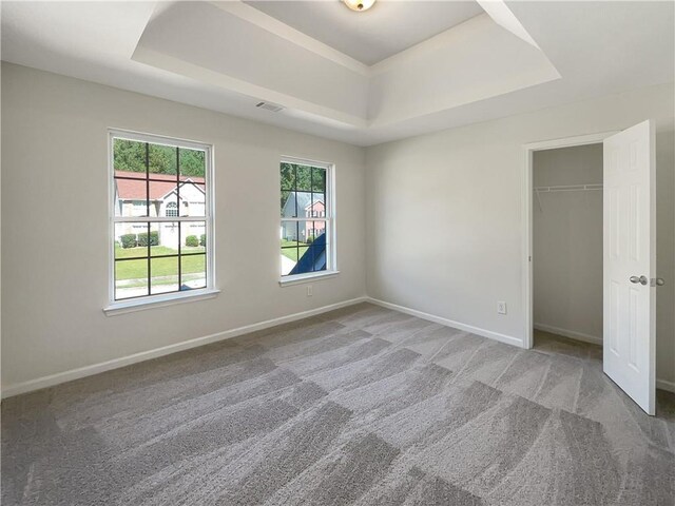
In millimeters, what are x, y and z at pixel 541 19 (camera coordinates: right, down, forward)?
(1103, -1262, 1738)

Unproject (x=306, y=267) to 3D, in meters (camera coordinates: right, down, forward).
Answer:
(-0.43, 0.20, 4.47)

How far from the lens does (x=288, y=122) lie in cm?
367

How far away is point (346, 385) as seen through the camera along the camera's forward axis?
101 inches

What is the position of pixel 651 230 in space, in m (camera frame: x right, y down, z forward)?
(2.11, -0.15, 2.16)

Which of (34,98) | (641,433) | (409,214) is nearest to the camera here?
(641,433)

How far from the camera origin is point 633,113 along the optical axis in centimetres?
265

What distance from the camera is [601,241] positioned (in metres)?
3.40

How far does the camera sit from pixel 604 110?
278 centimetres

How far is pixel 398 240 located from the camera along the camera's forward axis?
179 inches

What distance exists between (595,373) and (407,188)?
2787 mm

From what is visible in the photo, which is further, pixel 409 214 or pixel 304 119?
pixel 409 214

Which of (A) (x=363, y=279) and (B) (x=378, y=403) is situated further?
(A) (x=363, y=279)

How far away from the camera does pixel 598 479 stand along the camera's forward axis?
162 centimetres

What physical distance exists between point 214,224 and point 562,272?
393 centimetres

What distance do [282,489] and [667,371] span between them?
304cm

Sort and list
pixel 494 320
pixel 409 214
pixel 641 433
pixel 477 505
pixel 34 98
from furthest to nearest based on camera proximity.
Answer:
pixel 409 214, pixel 494 320, pixel 34 98, pixel 641 433, pixel 477 505

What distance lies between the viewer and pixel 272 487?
5.22 ft

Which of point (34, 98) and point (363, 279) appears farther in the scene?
point (363, 279)

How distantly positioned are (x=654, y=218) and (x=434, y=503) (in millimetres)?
2278

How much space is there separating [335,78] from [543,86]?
186cm

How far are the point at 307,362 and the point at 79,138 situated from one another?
2.68 meters

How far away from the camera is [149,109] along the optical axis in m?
2.92
